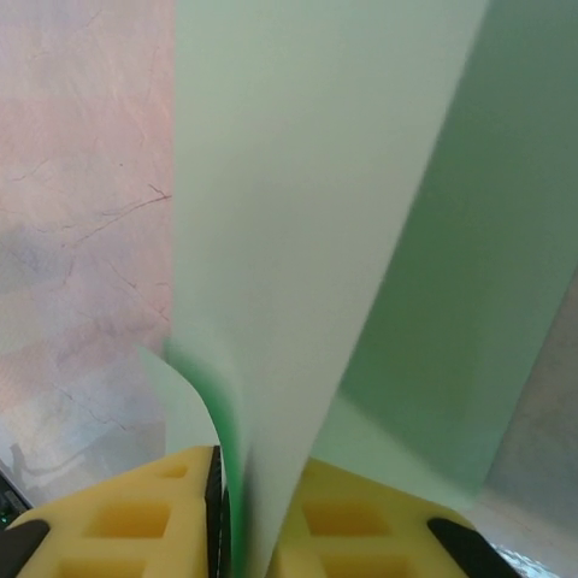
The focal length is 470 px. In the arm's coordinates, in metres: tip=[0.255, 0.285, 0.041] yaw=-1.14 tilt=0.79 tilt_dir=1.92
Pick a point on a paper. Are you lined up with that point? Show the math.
Paper: at (312, 102)
Going straight down, the gripper lands at: (324, 402)
Gap right in the picture ~ -0.006 m
Gap up in the picture ~ 0.066 m
Picture right, in the arm's axes = (cos(yaw), sin(yaw)) = (cos(-1.14), sin(-1.14)) = (0.418, -0.909)
Picture up, in the arm's axes = (-sin(yaw), cos(yaw)) = (0.909, 0.418)
Move = gap right * picture right + gap up * picture up = -0.006 * (0.418, -0.909) + 0.066 * (0.909, 0.418) = (0.057, 0.033) m
New position = tip + move = (0.255, 0.285) + (0.057, 0.033) = (0.312, 0.318) m
Distance to move = sqrt(0.057**2 + 0.033**2) = 0.066 m
Lined up (within 0.02 m)? 0.066 >= 0.02, so no
